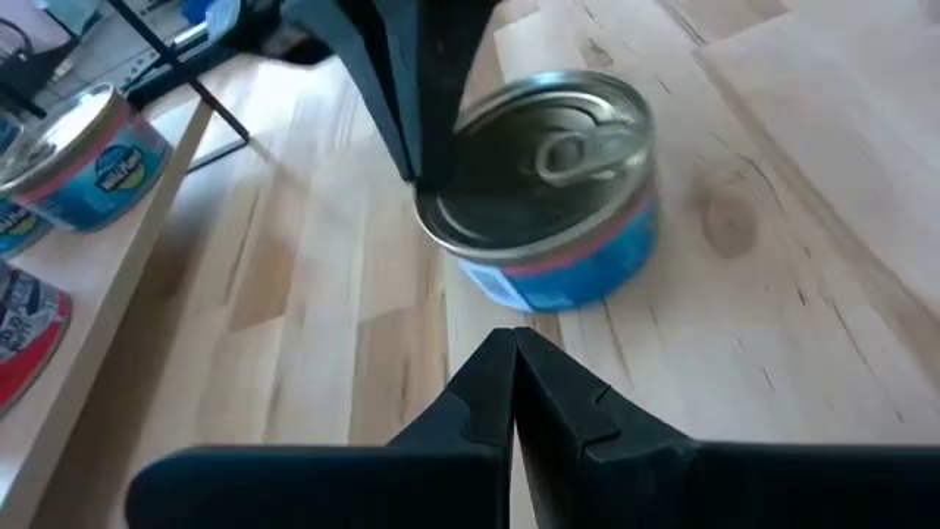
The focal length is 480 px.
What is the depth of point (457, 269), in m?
0.206
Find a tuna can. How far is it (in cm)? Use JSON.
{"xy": [544, 215], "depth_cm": 15.1}
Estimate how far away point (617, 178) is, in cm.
14.6
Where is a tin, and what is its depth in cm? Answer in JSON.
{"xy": [24, 227], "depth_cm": 29.9}
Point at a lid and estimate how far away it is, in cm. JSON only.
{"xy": [60, 131], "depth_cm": 26.5}
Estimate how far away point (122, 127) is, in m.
0.267
